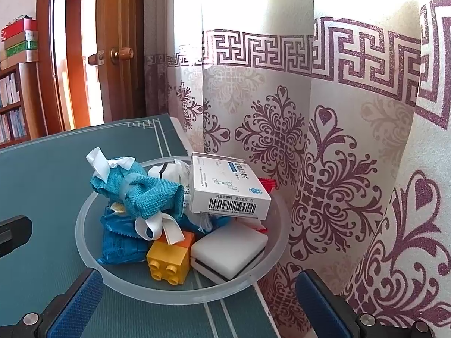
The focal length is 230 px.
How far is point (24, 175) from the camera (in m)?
0.374
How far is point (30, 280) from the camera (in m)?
0.188
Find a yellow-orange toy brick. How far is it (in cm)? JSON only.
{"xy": [170, 257], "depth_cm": 18.6}
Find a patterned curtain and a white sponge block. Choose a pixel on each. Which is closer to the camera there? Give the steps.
Patterned curtain: at (366, 174), depth: about 13.8 cm
White sponge block: at (229, 248), depth: about 19.0 cm
Depths: 13.8 < 19.0
Closer: patterned curtain
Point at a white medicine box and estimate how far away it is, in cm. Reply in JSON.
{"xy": [228, 188], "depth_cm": 17.8}
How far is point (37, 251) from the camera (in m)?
0.222
